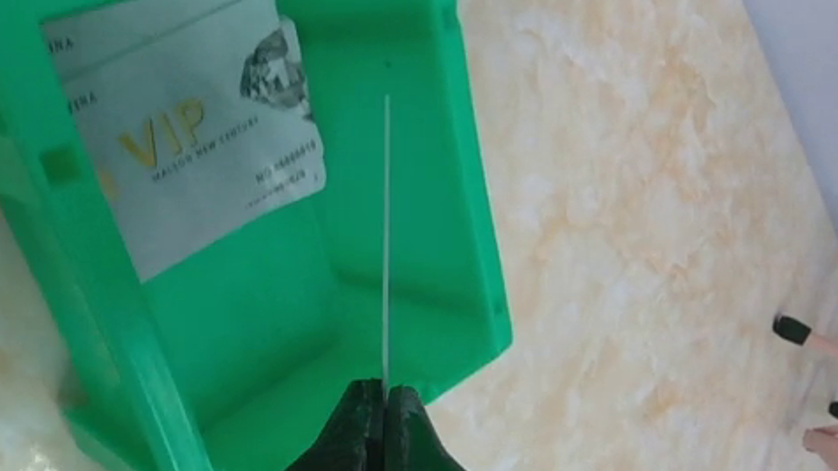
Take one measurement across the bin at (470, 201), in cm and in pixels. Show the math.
Real span: about 13.0 cm
Edges: (27, 261), (480, 167)
Span in pixels = sqrt((480 - 27)^2 + (261 - 167)^2) = 463 px
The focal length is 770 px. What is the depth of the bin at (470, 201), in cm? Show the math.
Depth = focal length * real span / span in pixels = 770 * 13.0 / 463 = 21.6 cm
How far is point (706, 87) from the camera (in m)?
0.48
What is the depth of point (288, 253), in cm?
27.2
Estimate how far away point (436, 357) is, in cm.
26.1
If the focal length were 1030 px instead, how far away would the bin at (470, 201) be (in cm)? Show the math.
Depth = focal length * real span / span in pixels = 1030 * 13.0 / 463 = 28.9 cm
